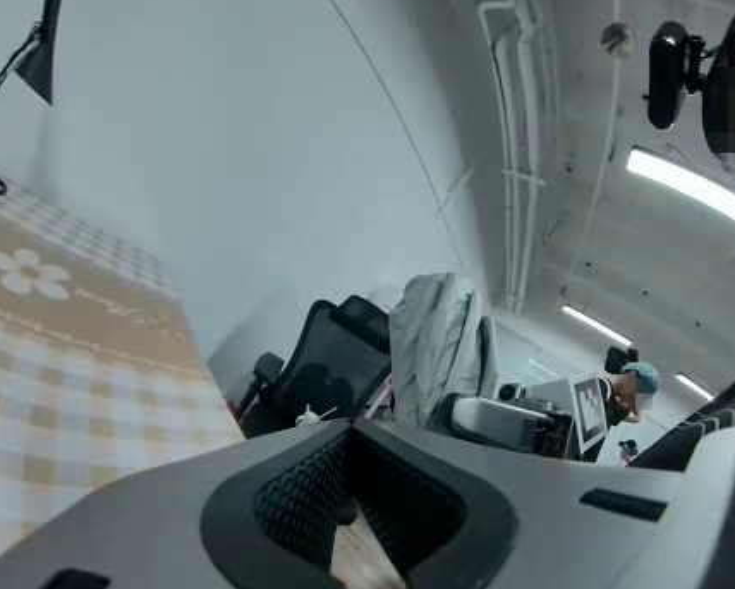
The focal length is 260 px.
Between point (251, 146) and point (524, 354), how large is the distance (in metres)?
4.846

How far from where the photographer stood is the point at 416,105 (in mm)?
1422

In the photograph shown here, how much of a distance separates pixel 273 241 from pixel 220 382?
89.7 centimetres

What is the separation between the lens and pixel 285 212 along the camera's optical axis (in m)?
1.201

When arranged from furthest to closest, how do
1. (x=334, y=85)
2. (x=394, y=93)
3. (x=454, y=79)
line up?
(x=454, y=79) > (x=394, y=93) > (x=334, y=85)

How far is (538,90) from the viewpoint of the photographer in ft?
4.755

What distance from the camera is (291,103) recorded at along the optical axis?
960 millimetres

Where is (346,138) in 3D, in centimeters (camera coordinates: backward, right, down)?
(-122.7, -10.4, -81.8)

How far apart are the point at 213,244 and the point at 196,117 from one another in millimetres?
532

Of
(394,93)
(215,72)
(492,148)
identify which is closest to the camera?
(215,72)

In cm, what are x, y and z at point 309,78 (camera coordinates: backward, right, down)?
(-94.8, -24.6, -98.1)

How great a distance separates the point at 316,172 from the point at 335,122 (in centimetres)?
27.2

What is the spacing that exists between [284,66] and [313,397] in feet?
4.845

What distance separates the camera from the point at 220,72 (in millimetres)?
713

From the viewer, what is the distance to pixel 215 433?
0.345 m

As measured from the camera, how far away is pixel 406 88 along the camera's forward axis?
1307 mm

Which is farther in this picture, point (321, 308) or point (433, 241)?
point (433, 241)

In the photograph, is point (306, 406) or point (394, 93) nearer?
point (306, 406)

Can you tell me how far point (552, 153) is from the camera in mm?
1850

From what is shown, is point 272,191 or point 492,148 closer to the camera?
point 272,191

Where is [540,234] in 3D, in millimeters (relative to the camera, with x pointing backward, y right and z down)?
(-3011, 2244, -768)

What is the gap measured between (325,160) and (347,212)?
337mm

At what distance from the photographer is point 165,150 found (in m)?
0.721
